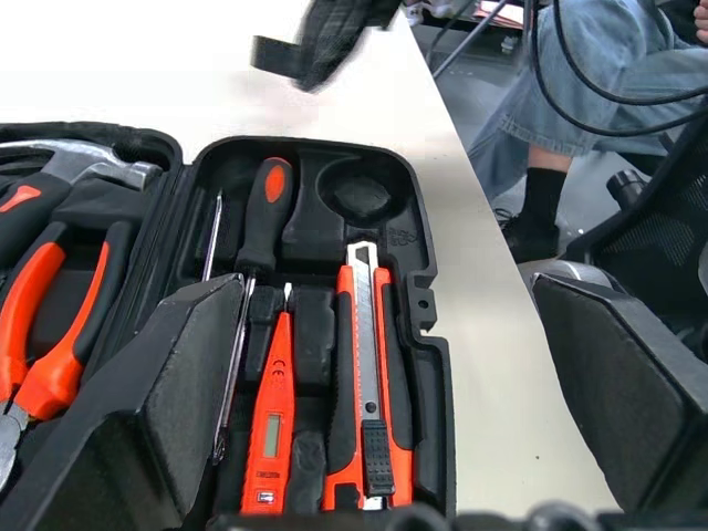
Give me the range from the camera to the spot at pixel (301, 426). 18.8 cm
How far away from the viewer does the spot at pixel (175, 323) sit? 7.1 cm
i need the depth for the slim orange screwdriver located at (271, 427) 17.6 cm
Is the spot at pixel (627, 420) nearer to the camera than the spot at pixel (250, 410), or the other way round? The spot at pixel (627, 420)
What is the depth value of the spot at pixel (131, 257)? 21.1 cm
